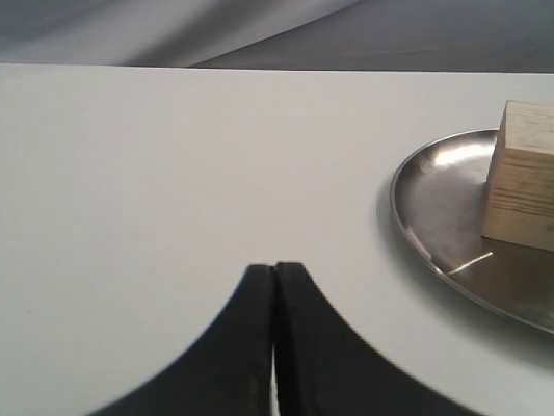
(1) Give the pixel coordinates of the cube.
Solution: (x=544, y=179)
(2) Where along the depth axis is the spot at pixel (x=220, y=340), counting from the camera? Answer in cm.
Solution: 8.4
